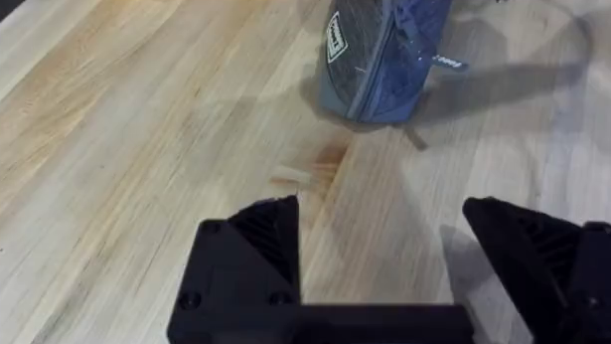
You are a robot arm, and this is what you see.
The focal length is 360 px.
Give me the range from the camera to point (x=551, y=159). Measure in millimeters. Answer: 270 mm
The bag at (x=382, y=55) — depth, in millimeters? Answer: 240 mm
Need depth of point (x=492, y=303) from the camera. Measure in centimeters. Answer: 22.5 cm
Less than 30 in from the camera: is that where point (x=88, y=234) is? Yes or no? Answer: yes
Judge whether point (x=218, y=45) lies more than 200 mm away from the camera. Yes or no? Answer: yes
